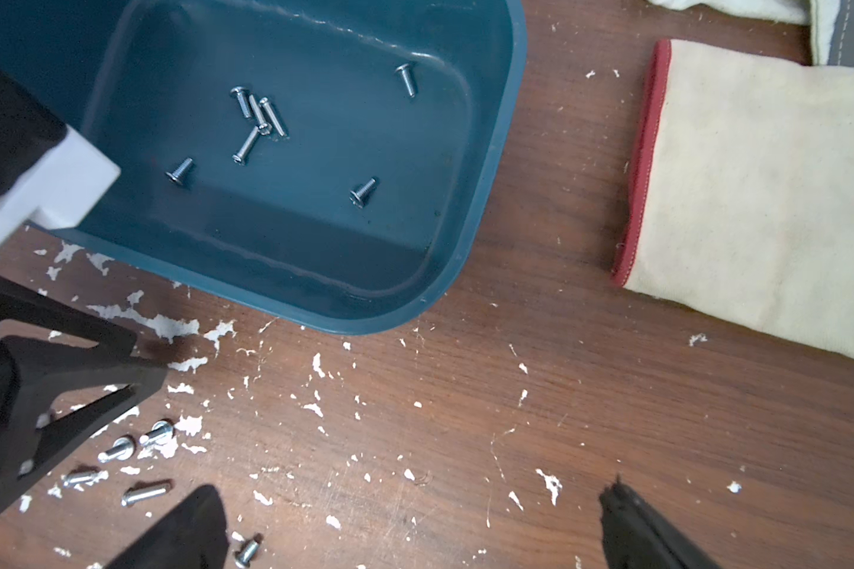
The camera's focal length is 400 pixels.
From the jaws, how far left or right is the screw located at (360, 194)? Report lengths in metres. left 0.028
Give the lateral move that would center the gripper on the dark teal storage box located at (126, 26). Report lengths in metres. left 0.171
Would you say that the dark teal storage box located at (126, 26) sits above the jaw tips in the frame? yes
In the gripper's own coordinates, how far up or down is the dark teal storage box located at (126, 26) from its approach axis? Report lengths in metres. up 0.111
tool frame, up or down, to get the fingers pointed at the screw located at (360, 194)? up
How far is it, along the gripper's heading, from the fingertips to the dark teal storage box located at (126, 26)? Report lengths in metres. 0.213
